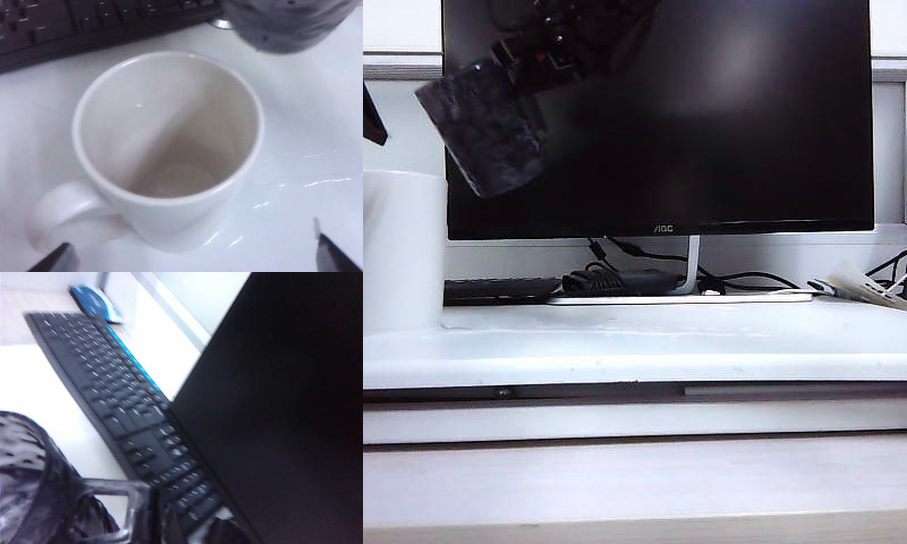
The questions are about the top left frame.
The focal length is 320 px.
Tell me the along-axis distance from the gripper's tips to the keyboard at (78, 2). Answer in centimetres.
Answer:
~28.0 cm
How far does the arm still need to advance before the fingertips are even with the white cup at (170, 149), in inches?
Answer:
~5.0 in
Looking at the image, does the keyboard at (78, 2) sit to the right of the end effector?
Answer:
nope
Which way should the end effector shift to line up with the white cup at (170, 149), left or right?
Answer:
left
